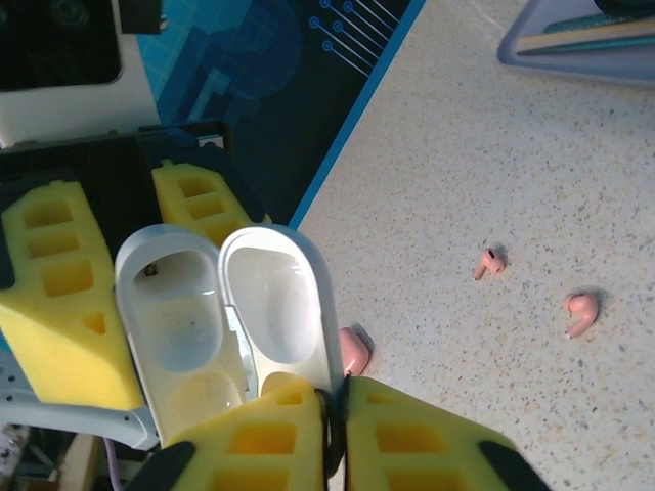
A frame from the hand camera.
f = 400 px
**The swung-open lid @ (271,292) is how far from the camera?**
Maybe 8.2 cm.

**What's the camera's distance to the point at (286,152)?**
Looks like 75.2 cm.

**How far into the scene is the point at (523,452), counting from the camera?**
27.3 cm, roughly.

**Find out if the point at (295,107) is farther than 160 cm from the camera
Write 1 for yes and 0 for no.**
0

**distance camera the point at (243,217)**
Somewhere near 11.8 cm.

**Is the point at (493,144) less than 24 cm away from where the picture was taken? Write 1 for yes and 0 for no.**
0

